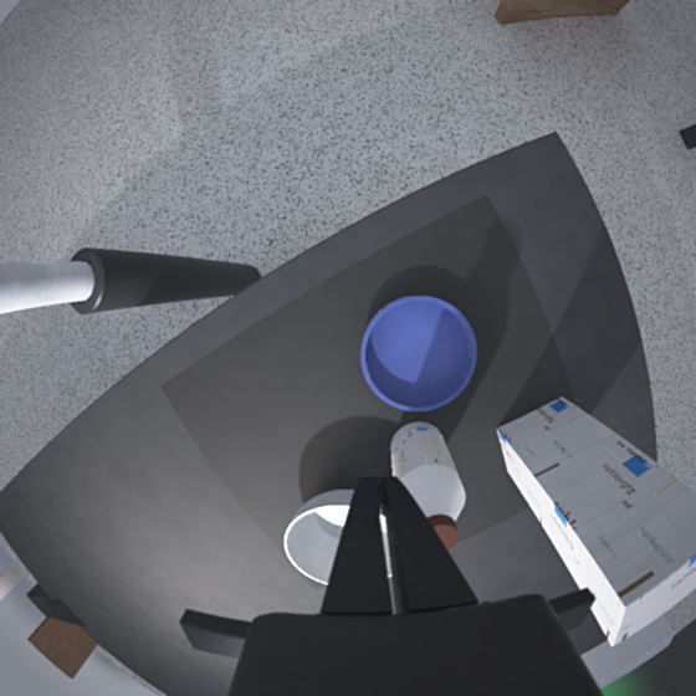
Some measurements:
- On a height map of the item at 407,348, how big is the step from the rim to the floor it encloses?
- Approx. 1.7 cm
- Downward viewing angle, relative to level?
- Approx. 78 deg
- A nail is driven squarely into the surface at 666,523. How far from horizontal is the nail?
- Approx. 0 deg
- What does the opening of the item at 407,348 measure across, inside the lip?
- Approx. 10.7 cm
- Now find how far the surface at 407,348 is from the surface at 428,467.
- Approx. 12.5 cm
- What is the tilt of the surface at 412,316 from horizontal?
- Approx. 0 deg
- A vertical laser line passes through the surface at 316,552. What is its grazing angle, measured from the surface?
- Approx. 25 deg
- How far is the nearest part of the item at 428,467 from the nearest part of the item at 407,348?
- Approx. 2.1 cm
